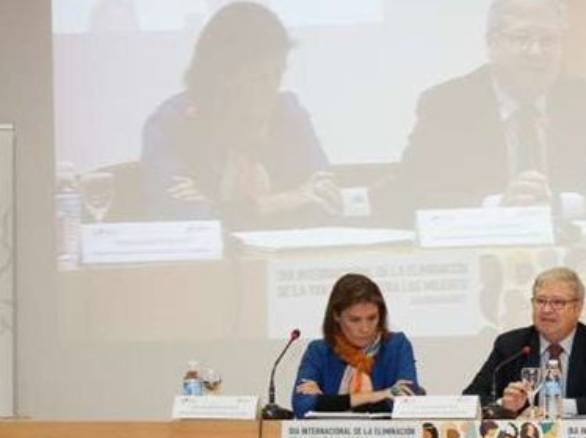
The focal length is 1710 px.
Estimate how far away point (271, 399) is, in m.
5.85
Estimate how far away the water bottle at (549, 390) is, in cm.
571.1
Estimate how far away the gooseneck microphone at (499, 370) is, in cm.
601.6
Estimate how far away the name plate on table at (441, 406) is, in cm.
567.2
